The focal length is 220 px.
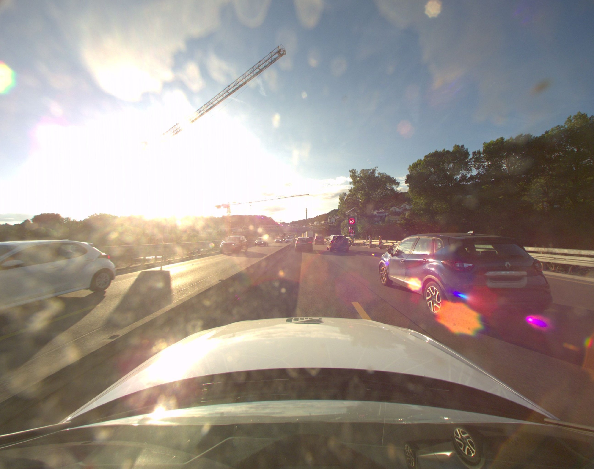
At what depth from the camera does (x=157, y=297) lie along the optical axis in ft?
18.2

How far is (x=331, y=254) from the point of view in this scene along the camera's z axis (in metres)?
17.2

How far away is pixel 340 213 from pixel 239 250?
60.2 metres

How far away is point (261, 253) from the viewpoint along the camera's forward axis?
19556 mm

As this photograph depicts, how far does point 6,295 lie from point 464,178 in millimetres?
69692

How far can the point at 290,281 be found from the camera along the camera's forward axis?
7.41 metres

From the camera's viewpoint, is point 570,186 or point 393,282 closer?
point 393,282

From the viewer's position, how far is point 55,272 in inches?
203

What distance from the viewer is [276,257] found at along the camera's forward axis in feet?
42.6

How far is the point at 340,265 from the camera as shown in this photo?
11.3 meters

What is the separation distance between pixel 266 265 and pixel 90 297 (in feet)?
18.7

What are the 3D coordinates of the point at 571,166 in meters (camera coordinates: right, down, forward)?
(52.25, -12.67, 42.94)

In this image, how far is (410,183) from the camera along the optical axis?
6277cm

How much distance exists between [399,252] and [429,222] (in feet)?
208

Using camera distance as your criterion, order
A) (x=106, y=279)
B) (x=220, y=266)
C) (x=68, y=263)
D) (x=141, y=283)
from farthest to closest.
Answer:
(x=220, y=266), (x=141, y=283), (x=106, y=279), (x=68, y=263)

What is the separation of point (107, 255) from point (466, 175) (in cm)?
6825

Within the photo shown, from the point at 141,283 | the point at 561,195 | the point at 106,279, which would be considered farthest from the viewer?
the point at 561,195

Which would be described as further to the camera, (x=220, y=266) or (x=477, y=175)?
(x=477, y=175)

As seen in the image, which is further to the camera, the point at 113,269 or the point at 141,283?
the point at 141,283

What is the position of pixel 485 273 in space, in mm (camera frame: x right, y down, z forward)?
(2684, 583, 3237)

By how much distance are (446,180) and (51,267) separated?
6652 cm

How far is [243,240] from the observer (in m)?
21.6

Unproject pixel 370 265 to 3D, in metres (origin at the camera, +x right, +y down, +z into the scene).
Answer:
(3.39, 1.59, 10.88)
